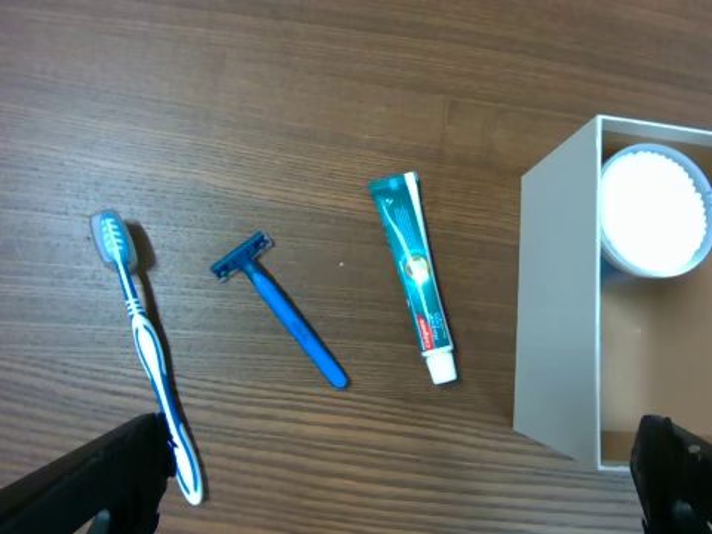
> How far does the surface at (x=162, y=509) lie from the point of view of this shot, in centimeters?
30.2
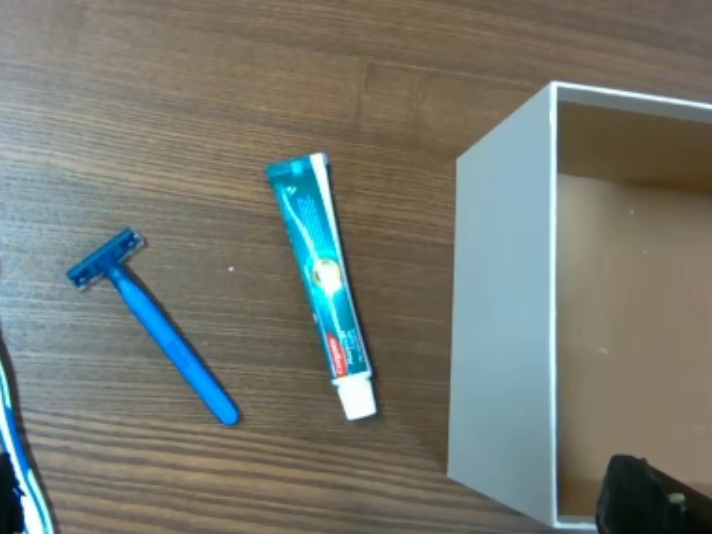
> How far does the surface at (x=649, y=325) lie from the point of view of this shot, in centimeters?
37.8
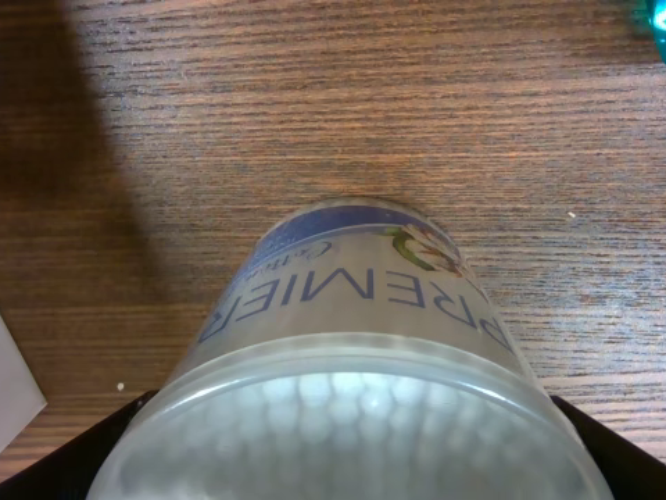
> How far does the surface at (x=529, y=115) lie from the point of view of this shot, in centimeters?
11.7
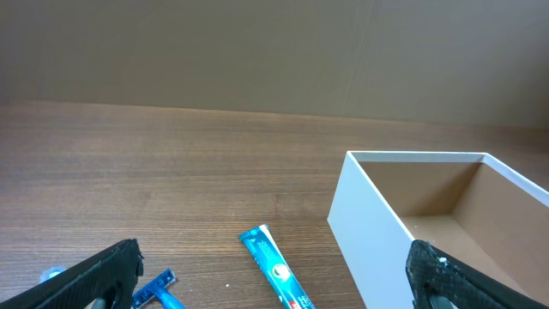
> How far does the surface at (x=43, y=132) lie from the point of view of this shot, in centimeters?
45.1
